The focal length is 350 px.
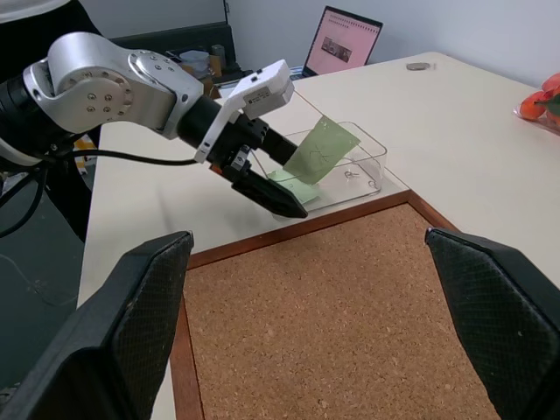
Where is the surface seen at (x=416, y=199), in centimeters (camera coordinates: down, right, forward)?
(-1.1, 16.0, 37.8)

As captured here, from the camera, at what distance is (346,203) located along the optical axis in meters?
0.390

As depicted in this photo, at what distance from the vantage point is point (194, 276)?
0.329 m

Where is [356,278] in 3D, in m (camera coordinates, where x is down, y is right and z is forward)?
(0.062, 0.074, 0.305)

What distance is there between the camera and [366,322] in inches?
10.61

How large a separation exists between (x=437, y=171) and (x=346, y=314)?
259mm

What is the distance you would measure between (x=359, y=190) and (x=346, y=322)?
18.6cm

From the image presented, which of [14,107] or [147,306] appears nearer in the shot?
[147,306]

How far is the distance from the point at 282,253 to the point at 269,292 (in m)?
0.049

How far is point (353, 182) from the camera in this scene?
0.427m

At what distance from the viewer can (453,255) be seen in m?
0.088

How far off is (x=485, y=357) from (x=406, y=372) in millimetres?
188

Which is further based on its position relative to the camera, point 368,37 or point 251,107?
point 368,37

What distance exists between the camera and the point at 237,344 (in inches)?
10.51

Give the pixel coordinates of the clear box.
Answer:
[350,161]

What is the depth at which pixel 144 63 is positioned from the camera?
11.40 inches

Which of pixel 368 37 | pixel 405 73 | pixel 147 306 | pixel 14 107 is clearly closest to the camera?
pixel 147 306

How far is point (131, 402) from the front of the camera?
0.200 feet
